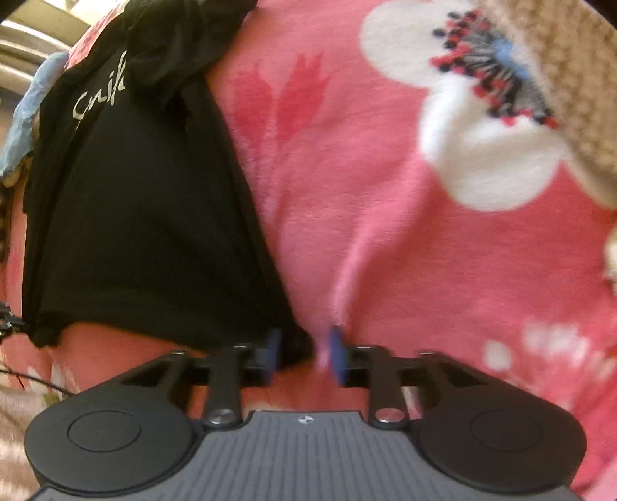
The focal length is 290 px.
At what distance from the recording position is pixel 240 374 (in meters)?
0.077

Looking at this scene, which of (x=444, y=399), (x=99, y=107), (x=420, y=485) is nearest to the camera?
(x=420, y=485)

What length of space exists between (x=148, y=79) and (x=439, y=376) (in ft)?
0.919

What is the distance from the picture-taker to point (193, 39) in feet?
0.571

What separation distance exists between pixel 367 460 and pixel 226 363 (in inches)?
2.04

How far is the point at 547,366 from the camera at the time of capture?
10.4cm

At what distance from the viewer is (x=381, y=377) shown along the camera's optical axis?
0.075 meters

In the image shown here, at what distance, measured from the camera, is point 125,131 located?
182mm

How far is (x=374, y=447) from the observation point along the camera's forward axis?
0.155 feet

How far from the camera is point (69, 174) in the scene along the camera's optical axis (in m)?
0.199

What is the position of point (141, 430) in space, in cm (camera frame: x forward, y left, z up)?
(4.6, 3.6, -3.5)

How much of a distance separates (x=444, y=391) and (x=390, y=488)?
3.4 cm

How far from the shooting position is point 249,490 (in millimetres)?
36

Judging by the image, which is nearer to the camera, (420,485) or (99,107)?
(420,485)

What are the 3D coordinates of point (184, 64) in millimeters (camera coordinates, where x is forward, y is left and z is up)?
(175, 100, 162)

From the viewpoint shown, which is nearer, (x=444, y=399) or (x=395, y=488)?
(x=395, y=488)

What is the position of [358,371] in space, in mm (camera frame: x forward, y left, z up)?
(84, -15, -33)

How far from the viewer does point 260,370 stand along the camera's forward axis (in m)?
0.084

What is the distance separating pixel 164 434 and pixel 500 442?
0.228ft

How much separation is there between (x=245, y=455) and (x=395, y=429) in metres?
0.032

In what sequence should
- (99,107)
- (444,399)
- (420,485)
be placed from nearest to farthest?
(420,485)
(444,399)
(99,107)

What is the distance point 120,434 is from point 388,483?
5.4 centimetres

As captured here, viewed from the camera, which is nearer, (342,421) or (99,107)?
(342,421)
